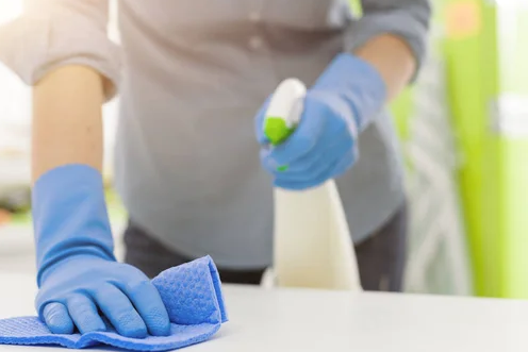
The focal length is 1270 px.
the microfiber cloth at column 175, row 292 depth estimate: 1.26 m
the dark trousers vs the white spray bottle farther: the dark trousers
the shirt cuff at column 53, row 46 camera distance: 1.54 m
